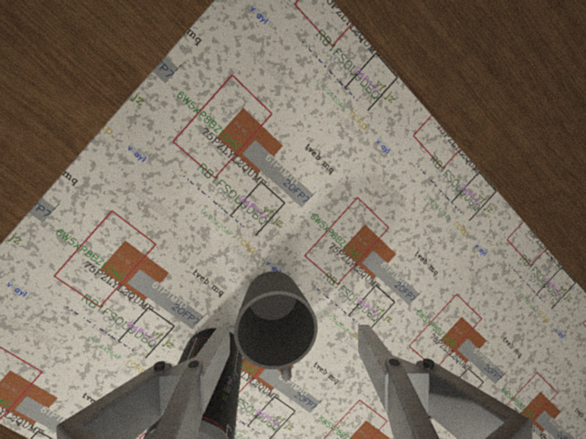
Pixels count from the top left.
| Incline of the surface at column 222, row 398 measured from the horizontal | 90° |
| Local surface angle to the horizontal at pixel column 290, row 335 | 84° |
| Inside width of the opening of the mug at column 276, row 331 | 0.068 m |
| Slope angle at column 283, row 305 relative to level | 0° |
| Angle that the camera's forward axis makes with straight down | 11° |
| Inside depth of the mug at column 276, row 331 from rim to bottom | 0.069 m |
